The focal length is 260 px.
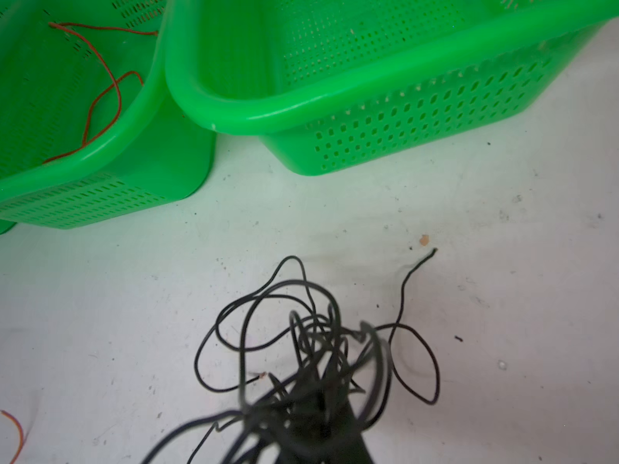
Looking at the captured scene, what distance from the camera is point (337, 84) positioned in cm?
10.7

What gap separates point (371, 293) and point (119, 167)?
192mm

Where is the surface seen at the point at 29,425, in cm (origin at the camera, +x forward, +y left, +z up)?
(21.9, 22.7, -14.7)

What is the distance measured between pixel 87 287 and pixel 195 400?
162mm

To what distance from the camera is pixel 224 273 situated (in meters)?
0.21

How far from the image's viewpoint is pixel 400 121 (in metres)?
0.15

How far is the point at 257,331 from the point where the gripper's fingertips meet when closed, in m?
0.10

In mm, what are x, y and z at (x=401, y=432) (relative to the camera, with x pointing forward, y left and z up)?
(141, -51, -103)

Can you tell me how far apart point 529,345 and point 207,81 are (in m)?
0.22

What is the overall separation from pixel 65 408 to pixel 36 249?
183mm

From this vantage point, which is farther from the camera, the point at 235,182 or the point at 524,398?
the point at 235,182

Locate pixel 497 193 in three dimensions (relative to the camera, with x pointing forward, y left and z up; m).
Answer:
(0.169, -0.126, 0.024)

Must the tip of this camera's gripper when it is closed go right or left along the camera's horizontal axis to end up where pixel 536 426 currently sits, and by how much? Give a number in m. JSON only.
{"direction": "right", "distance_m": 0.110}

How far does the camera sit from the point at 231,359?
0.609 feet

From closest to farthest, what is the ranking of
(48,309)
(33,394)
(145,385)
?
1. (145,385)
2. (33,394)
3. (48,309)

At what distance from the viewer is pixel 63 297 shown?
0.26 meters

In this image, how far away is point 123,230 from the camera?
269 millimetres

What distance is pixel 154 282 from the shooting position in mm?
232

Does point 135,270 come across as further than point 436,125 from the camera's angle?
Yes

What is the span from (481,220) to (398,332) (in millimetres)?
88

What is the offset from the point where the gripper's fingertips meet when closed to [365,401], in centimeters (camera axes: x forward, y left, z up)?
(5.2, -3.0, -4.0)

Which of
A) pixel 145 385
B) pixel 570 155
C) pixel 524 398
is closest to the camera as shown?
pixel 524 398

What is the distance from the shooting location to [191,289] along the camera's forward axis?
0.22 meters

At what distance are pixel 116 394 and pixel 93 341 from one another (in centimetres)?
5.4

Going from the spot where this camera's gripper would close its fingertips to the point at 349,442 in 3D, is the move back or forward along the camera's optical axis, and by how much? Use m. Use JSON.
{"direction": "back", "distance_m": 0.034}

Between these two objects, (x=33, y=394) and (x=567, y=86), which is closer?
(x=567, y=86)

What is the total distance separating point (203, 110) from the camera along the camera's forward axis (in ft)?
0.41
